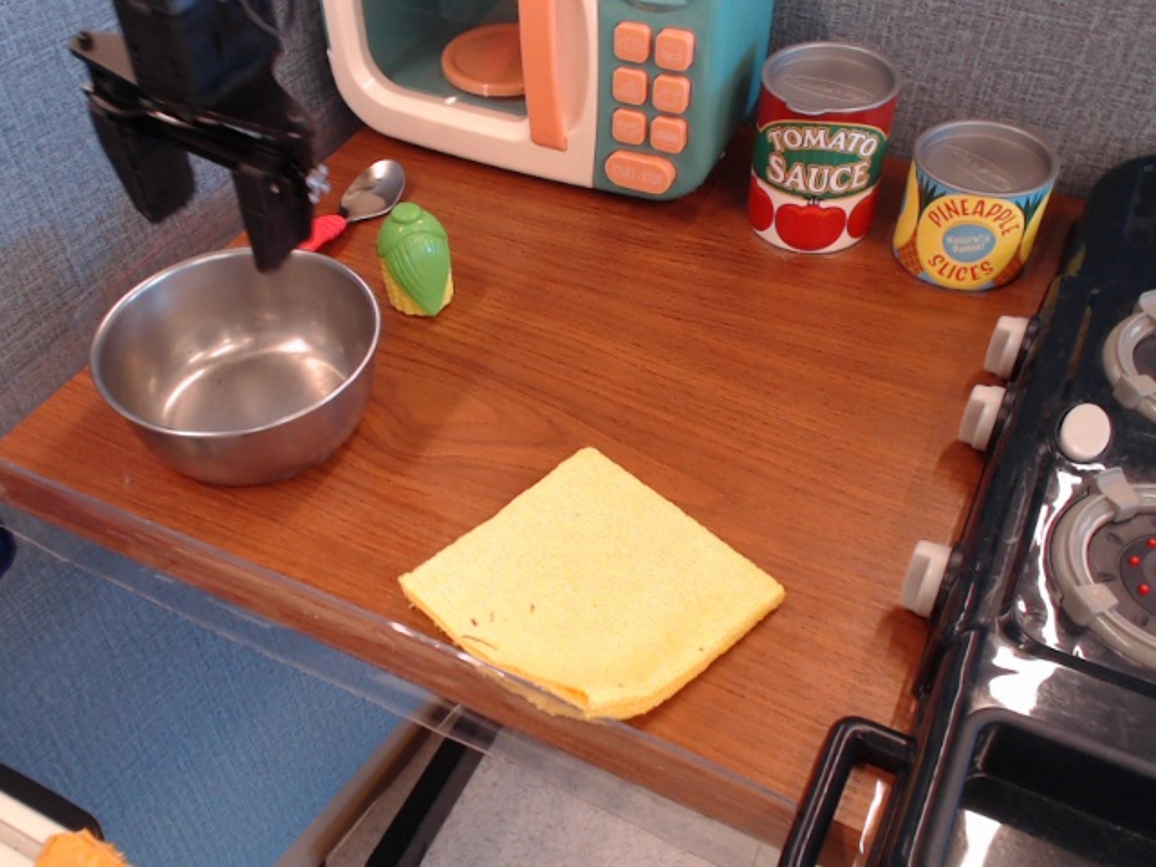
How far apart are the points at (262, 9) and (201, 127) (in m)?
0.05
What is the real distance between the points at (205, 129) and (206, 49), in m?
0.04
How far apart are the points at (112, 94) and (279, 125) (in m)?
0.08
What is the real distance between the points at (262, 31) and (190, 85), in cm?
3.6
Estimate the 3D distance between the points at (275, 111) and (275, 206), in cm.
3.3
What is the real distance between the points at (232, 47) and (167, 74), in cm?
2.4
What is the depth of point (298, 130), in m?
0.36
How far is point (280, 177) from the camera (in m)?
0.38
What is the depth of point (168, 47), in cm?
35.3
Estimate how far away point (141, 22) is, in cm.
35.1
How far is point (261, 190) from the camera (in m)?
0.38
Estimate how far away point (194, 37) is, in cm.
35.3
